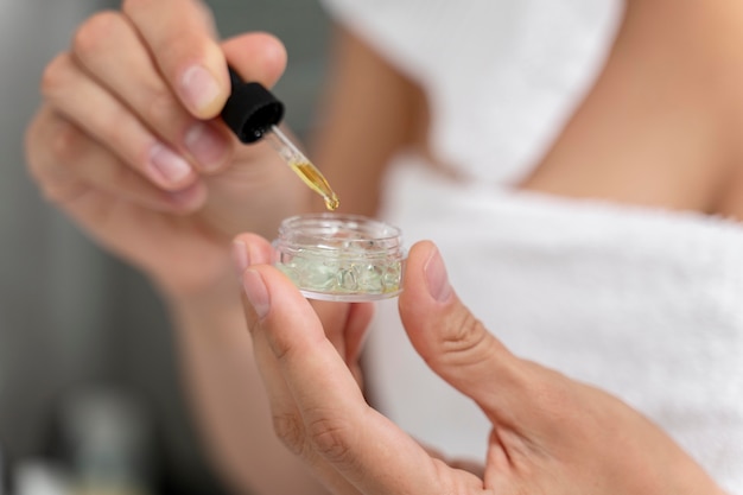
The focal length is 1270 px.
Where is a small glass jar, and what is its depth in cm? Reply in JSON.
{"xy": [341, 256], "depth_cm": 37.1}
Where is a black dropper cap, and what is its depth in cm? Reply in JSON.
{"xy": [251, 109], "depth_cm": 39.6}
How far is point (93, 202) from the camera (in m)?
0.501
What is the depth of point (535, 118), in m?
0.522
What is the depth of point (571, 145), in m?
0.514
